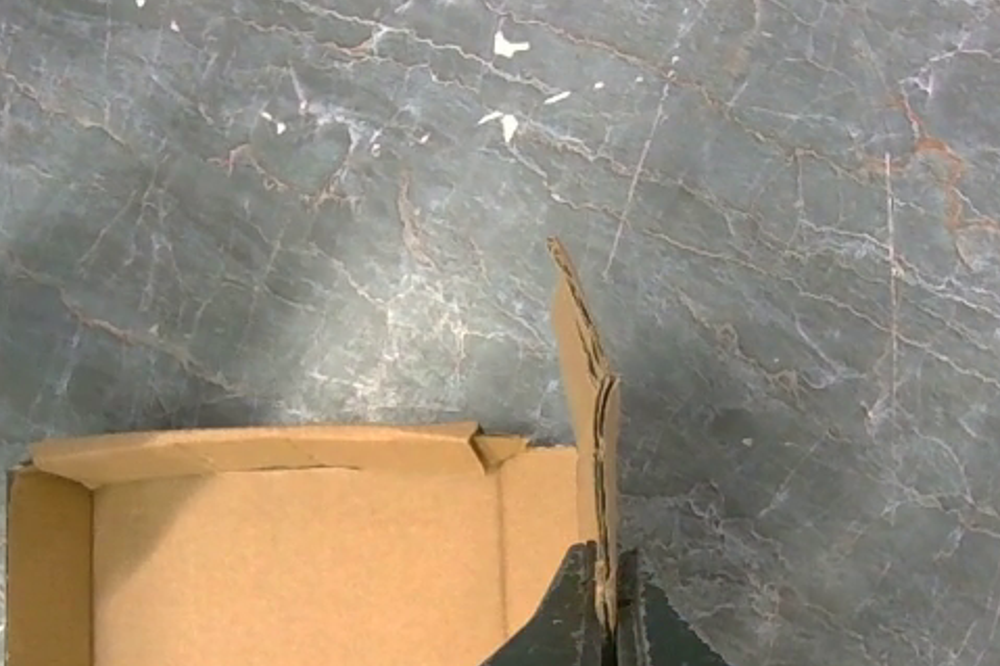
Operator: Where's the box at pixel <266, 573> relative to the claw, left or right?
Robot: Left.
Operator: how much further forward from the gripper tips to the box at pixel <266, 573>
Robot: 6.9 cm.
